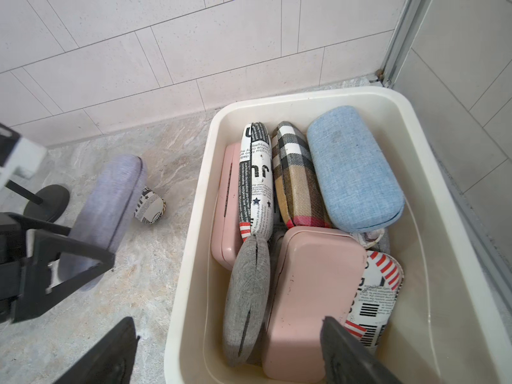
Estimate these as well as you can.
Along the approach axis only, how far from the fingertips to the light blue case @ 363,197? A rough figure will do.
11 centimetres
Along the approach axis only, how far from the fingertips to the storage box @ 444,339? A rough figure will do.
5 centimetres
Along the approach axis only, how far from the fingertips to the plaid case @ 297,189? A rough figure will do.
15 centimetres
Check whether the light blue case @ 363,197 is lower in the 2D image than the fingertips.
no
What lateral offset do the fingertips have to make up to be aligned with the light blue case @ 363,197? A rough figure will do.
right by 12 centimetres
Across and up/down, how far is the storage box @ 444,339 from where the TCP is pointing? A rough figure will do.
right by 18 centimetres, down by 8 centimetres
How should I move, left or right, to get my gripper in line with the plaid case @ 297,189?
right
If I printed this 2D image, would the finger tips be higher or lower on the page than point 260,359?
higher
